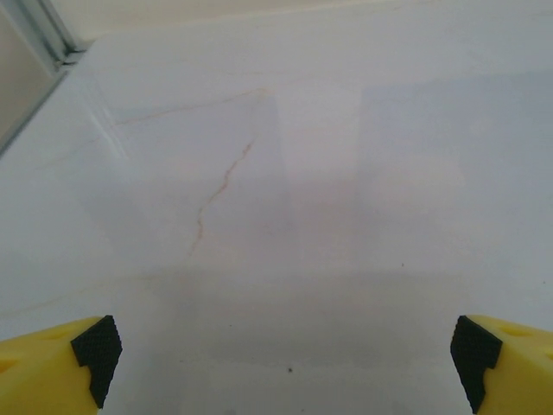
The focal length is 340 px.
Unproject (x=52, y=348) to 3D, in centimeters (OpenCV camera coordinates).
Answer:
(-4.8, 3.1, 7.2)

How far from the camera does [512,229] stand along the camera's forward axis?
0.17 meters

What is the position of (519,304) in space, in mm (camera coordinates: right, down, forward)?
(107, 43, 147)

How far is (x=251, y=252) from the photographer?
18.2 cm

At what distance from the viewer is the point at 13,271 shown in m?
0.20

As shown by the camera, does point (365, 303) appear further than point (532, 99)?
No

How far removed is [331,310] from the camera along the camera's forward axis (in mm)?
156

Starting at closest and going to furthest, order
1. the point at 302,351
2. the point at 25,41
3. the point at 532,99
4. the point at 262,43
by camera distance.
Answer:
1. the point at 302,351
2. the point at 532,99
3. the point at 262,43
4. the point at 25,41

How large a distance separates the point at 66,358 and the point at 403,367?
12.1 cm

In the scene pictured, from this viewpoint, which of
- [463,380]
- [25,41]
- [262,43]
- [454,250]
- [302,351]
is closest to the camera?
[463,380]

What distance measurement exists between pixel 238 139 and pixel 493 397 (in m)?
0.21

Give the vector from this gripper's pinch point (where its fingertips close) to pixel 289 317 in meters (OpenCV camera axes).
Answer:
(0.004, 0.016, 0.064)

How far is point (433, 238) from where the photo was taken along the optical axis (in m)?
0.17

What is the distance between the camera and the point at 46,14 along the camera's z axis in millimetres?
403

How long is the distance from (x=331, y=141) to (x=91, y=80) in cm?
25.5

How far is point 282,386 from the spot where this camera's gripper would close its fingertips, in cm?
6.0

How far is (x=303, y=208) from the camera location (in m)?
0.20

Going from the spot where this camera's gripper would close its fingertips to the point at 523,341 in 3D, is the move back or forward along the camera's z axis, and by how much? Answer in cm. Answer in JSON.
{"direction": "back", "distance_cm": 2.1}

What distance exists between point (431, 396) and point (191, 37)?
0.38 metres

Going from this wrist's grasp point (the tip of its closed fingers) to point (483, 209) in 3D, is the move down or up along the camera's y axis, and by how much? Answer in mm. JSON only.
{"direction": "up", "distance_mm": 33}

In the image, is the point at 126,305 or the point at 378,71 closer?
the point at 126,305

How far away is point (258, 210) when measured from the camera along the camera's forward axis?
200 millimetres

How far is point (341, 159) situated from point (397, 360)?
0.401 feet

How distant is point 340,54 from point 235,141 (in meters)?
0.14

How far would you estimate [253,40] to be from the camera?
0.34 metres

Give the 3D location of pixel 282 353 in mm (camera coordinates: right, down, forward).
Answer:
(2, 64, 148)

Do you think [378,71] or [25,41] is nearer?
[378,71]
